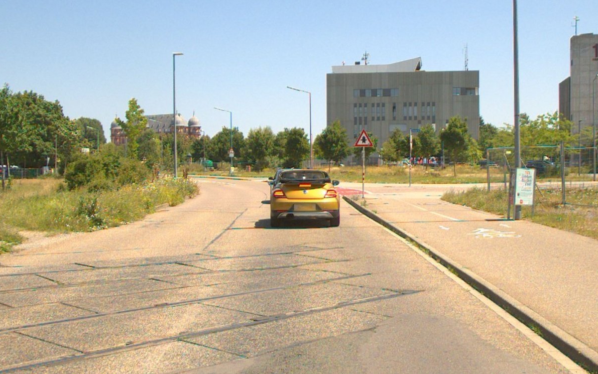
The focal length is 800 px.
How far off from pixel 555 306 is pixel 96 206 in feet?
51.1

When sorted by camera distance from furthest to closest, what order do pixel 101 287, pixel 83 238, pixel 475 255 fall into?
pixel 83 238, pixel 475 255, pixel 101 287

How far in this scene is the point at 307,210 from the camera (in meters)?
19.6

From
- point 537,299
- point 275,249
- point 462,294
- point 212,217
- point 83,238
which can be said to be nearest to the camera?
point 537,299

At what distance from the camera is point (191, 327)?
779cm

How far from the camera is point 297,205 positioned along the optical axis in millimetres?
19593

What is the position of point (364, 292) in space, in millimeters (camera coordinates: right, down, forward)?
(805, 1238, 9939)

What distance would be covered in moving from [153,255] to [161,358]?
8044 millimetres

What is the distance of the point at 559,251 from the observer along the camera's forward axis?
43.0 feet

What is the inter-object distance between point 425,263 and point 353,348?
599 centimetres

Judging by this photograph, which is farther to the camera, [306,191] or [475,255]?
[306,191]

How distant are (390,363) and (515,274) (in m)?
4.84

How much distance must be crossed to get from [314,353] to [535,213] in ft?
48.8

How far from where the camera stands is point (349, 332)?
764cm

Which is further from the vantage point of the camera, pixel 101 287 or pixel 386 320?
pixel 101 287

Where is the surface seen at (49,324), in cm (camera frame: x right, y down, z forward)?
(-253, 133, 827)

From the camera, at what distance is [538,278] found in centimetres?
1033

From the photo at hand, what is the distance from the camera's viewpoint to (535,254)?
12.8m

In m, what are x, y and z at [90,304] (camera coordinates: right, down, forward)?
(-2.39, 1.28, 9.32)

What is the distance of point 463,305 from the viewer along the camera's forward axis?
8.89 metres

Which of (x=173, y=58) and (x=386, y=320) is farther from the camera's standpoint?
(x=173, y=58)

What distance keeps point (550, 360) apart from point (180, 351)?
308 centimetres

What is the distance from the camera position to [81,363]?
6496mm
